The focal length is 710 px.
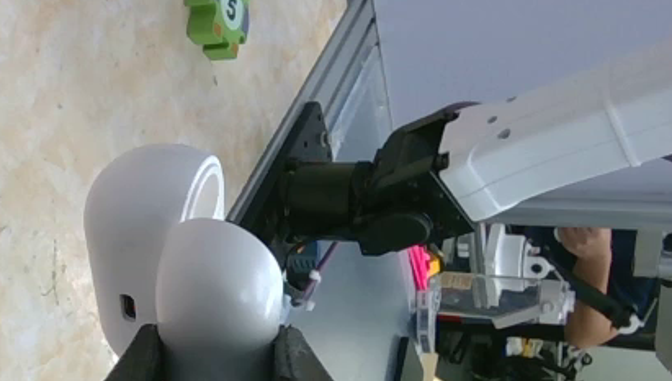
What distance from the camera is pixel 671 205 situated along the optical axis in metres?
0.890

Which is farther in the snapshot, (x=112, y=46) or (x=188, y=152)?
(x=112, y=46)

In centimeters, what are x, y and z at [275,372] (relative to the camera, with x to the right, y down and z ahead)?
(-1.1, 3.3, 12.8)

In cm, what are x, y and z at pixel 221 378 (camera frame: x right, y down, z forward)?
(-2.1, 3.5, 12.8)

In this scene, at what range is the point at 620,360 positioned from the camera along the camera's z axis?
499.5 cm

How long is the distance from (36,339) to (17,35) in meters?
0.139

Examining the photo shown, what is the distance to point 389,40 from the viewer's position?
0.825 m

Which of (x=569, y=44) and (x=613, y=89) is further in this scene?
(x=569, y=44)

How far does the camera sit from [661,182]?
871mm

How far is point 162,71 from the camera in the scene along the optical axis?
0.414 metres

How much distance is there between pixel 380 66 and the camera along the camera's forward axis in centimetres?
84.3

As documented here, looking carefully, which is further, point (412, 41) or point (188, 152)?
point (412, 41)

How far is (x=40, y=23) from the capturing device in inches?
12.38

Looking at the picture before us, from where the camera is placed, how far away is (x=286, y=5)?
58.9cm

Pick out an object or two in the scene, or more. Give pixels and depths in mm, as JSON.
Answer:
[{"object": "white charging case", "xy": [136, 242], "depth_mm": 133}]

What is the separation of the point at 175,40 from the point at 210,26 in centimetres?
2.4

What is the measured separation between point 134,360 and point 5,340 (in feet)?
0.696

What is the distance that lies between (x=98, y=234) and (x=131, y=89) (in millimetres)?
265
